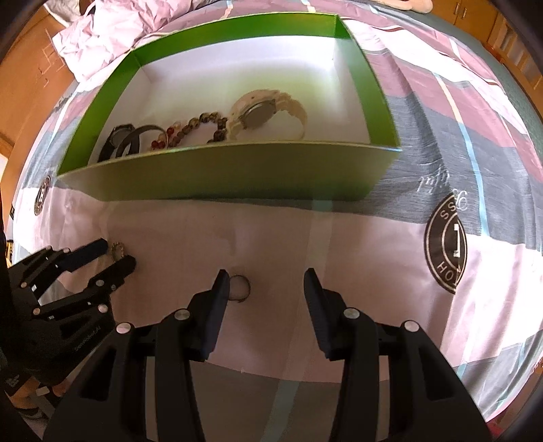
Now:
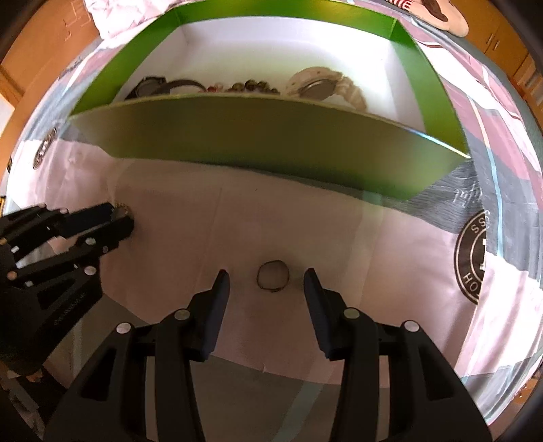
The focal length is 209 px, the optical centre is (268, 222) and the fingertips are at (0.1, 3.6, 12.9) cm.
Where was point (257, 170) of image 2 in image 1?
[218, 198]
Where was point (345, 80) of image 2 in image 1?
[283, 96]
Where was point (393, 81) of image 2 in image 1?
[342, 78]
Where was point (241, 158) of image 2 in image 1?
[199, 192]
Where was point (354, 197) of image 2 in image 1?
[306, 208]
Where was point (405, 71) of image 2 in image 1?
[349, 70]
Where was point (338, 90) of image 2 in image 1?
[280, 106]
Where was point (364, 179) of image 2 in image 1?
[312, 190]
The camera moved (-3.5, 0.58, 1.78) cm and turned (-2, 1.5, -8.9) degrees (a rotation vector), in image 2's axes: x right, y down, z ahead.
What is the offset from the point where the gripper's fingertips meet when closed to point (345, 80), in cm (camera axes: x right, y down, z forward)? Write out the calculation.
Match in image 1: (283, 96)
Lens distortion: too large to triangulate
Estimated depth ~ 12.7 cm
Right of the camera ~ 6.0 cm
Down from the camera ~ -11.0 cm
Offset = (right, down, depth) - fingertips = (6.0, -11.0, 12.7) - (0.1, 3.6, 12.9) = (5.9, -14.6, -0.2) cm
If I closed now, would that point be between the fingertips? no
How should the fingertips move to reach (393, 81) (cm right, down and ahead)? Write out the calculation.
Match in image 1: (342, 78)
Lens distortion: too large to triangulate
Estimated depth ~ 15.5 cm
Right of the camera ~ 13.5 cm
Down from the camera ~ -15.0 cm
Offset = (right, down, depth) - fingertips = (13.5, -15.0, 15.5) - (0.1, 3.6, 12.9) = (13.4, -18.6, 2.6) cm
If I closed now, would that point be between the fingertips? no
